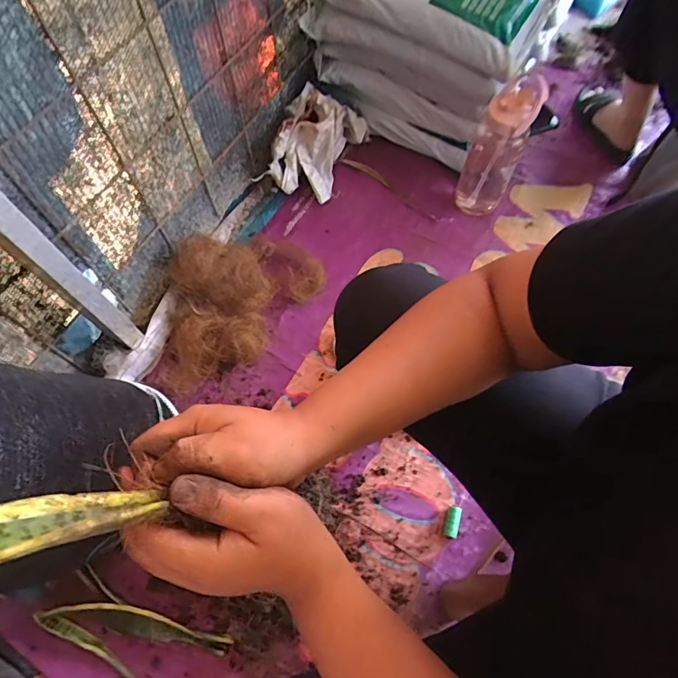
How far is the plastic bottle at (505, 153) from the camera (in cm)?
98.8
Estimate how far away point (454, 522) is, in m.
0.78
